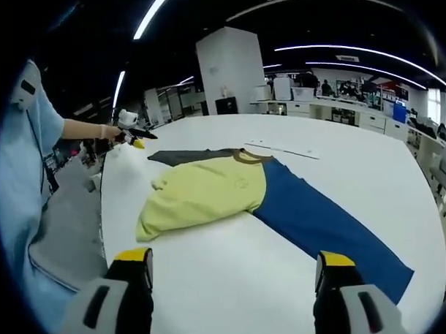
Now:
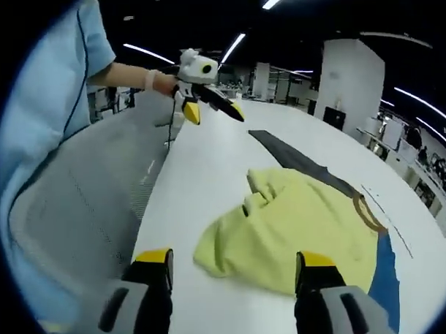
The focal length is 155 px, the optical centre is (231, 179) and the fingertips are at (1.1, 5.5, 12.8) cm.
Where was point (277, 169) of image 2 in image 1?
[168, 170]
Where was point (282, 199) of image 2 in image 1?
[171, 182]
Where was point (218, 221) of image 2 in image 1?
[140, 214]
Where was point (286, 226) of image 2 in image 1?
[175, 193]
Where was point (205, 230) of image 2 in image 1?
[136, 223]
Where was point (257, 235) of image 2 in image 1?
[156, 203]
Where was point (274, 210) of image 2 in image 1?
[166, 190]
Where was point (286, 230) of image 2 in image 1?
[176, 194]
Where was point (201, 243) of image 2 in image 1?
[137, 230]
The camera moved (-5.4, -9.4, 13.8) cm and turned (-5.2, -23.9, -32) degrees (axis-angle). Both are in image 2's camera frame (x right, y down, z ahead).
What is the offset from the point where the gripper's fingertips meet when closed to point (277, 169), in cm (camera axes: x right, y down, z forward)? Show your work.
Match in image 1: (168, 170)
Lens distortion: too large to triangulate
Estimated depth ≈ 34.8 cm
Right of the camera ≈ 10.6 cm
Down from the camera ≈ -2.3 cm
Offset = (right, down, depth) - fingertips = (10.6, -2.3, 34.8) - (1.1, 5.5, 12.8) = (9.5, -7.8, 22.0) cm
Would the fingertips close on that exact spot? no
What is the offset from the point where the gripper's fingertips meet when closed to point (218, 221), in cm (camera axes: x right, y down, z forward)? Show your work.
Match in image 1: (140, 214)
Lens distortion: too large to triangulate
Estimated depth ≈ 20.6 cm
Right of the camera ≈ -1.8 cm
Down from the camera ≈ 5.8 cm
Offset = (right, down, depth) - fingertips = (-1.8, 5.8, 20.6) - (1.1, 5.5, 12.8) = (-2.9, 0.3, 7.8) cm
Would the fingertips close on that exact spot? no
